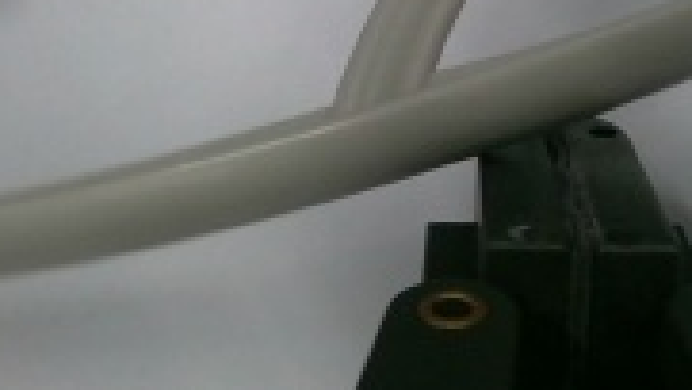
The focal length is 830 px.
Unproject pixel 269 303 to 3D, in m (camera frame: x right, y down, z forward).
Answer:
(-0.010, 0.015, 0.119)

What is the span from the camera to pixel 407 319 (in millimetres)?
67

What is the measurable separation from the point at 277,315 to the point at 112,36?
5.4 centimetres

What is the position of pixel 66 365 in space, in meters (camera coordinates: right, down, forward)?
(-0.038, 0.023, 0.123)

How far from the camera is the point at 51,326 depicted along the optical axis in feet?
0.409

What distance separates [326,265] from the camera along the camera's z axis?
11.9cm

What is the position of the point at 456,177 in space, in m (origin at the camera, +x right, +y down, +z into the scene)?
(0.014, -0.002, 0.104)

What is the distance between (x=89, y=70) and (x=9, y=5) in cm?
2.0

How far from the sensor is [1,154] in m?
0.135

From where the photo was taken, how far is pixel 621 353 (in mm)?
71

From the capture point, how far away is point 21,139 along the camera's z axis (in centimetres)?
13.5

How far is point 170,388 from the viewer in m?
0.119

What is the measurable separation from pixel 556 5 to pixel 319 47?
37mm

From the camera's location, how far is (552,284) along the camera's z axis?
71 millimetres

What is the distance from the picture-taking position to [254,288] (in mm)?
120
